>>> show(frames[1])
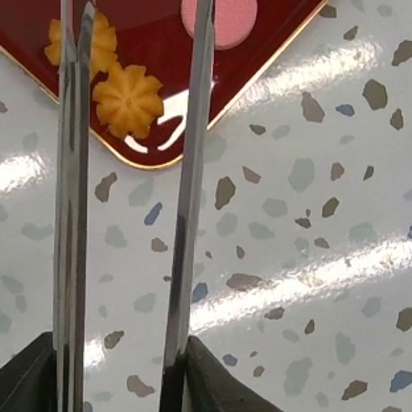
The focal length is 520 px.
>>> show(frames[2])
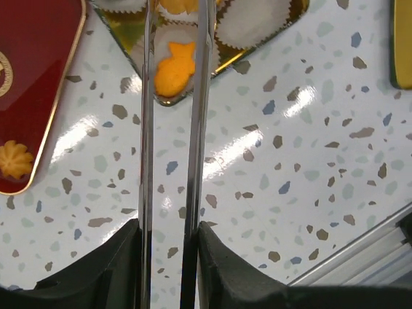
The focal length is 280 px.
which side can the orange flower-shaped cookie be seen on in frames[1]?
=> Left.
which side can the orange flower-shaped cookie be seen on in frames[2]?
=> Left.
